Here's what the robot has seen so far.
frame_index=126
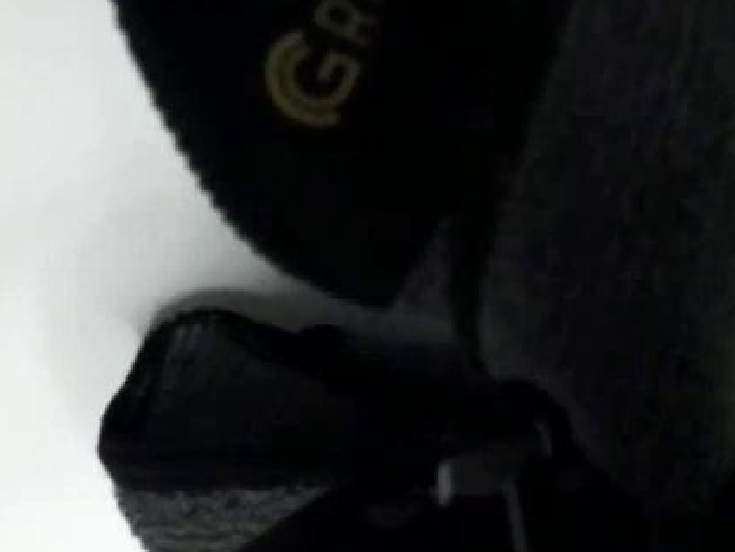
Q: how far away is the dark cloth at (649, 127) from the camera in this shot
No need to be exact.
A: 5 in
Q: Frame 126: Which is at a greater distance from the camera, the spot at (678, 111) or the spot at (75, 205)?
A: The spot at (75, 205)
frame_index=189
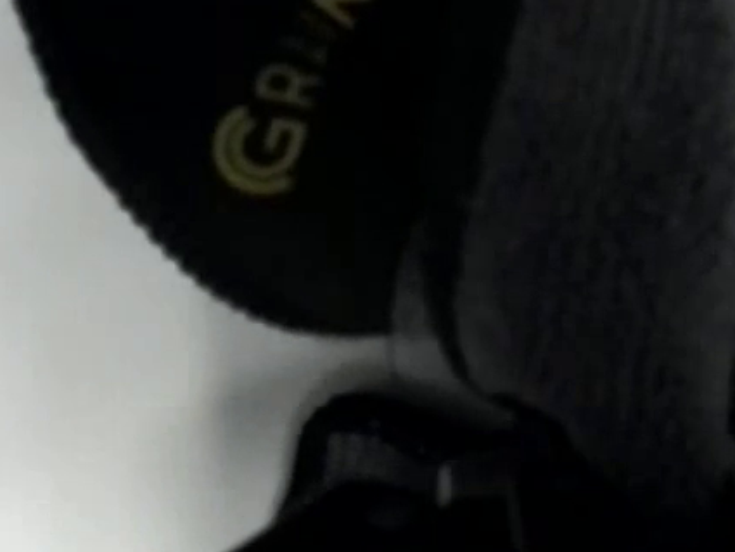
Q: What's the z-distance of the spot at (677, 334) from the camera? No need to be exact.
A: 5 in
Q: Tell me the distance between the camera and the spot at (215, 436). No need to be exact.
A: 7 in
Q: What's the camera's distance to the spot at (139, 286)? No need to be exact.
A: 7 in
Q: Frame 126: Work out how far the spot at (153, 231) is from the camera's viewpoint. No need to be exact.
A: 9 in
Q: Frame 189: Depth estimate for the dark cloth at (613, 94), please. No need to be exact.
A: 4 in
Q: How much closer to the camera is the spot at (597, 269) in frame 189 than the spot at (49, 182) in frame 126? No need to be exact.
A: 4 in
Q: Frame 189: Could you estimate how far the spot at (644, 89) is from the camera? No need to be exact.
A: 4 in
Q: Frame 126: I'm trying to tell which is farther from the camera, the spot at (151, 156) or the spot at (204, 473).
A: The spot at (151, 156)
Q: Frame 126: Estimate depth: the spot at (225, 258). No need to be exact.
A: 9 in
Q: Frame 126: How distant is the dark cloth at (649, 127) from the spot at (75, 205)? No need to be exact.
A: 5 in
